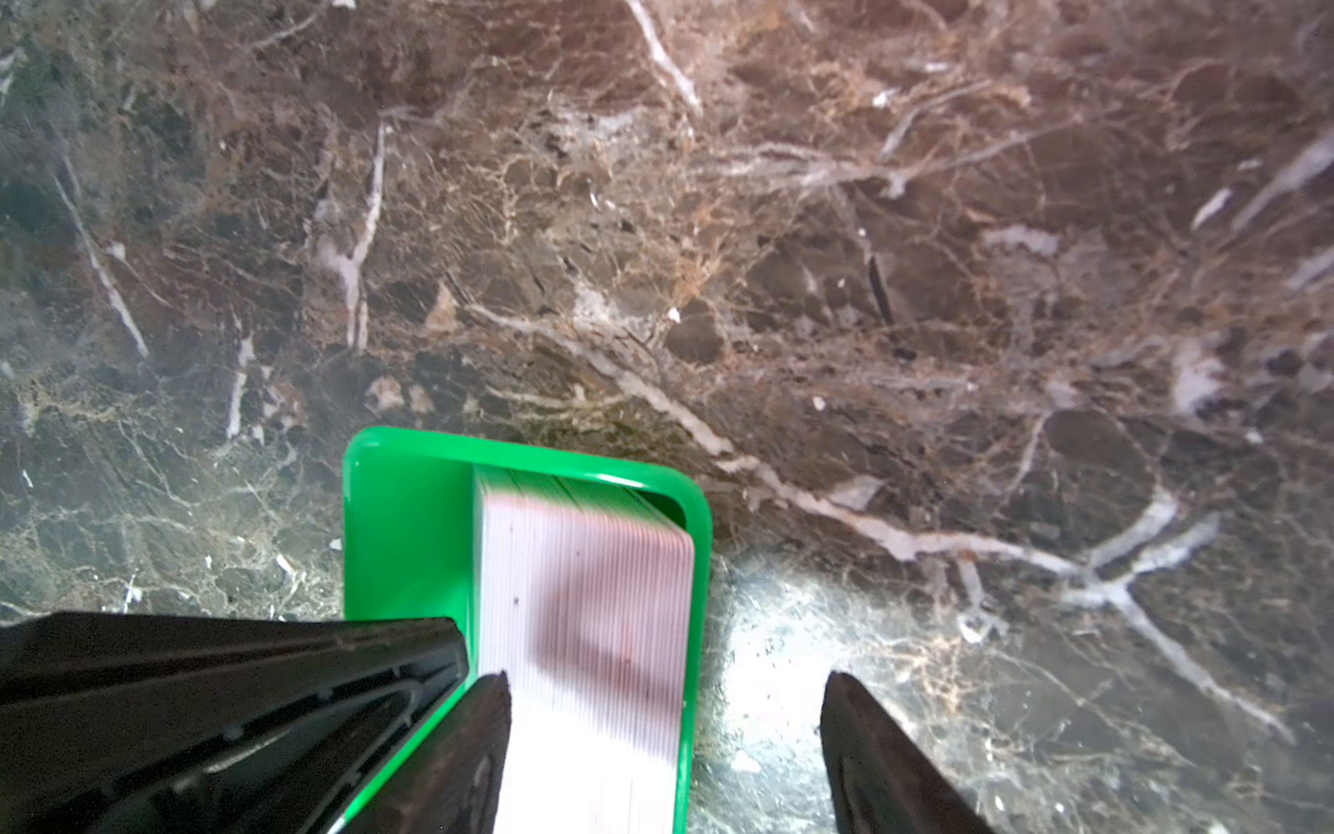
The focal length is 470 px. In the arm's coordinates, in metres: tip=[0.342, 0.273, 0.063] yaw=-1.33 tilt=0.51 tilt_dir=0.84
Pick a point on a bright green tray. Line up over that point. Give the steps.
Bright green tray: pixel (405, 470)
Going straight down, the gripper lands at: (660, 694)
Gap right in the picture ≈ -0.073 m
Gap up in the picture ≈ 0.039 m
Picture right, in the arm's axes = (cos(yaw), sin(yaw)) = (cos(-1.33), sin(-1.33)) = (0.238, -0.971)
Picture up, in the arm's axes = (-sin(yaw), cos(yaw)) = (0.971, 0.238)
Move = gap right · picture right + gap up · picture up = -0.073 · (0.238, -0.971) + 0.039 · (0.971, 0.238) = (0.020, 0.080) m
Goal = tip + move = (0.342, 0.273) + (0.020, 0.080) = (0.362, 0.353) m
Distance to move = √(0.020² + 0.080²) = 0.082 m
Lined up before the move (within 0.02 m)? 0.082 ≥ 0.02, so no
